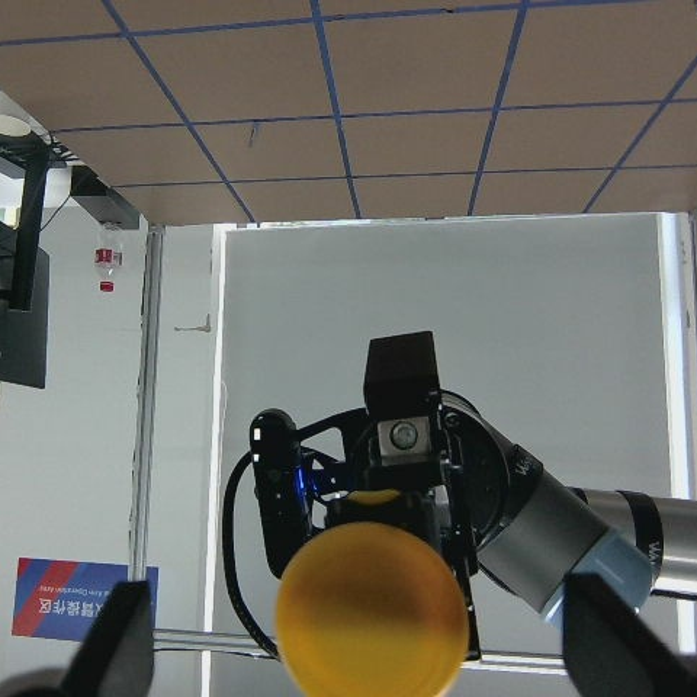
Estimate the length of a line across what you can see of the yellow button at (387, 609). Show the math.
True span ≈ 6.3 cm
Endpoints: (276, 609), (465, 609)
Span in the image = 465 − 276 = 189 px
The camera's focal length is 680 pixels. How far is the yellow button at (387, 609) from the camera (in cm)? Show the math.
Depth = focal length × true span / span in the image = 680 × 6.3 / 189 = 22.7 cm
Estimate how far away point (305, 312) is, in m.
2.603
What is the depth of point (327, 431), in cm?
35.7
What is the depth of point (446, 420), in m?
0.319
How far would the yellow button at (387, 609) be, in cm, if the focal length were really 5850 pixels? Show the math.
Depth = focal length × true span / span in the image = 5850 × 6.3 / 189 = 195.0 cm
